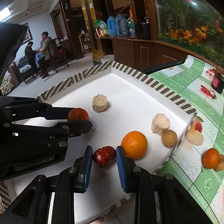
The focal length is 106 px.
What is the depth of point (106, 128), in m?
0.16
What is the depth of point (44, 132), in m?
0.08
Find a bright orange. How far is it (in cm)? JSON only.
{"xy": [134, 144], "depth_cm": 11.3}
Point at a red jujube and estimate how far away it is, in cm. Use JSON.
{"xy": [104, 155], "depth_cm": 11.5}
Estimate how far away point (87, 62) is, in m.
2.55
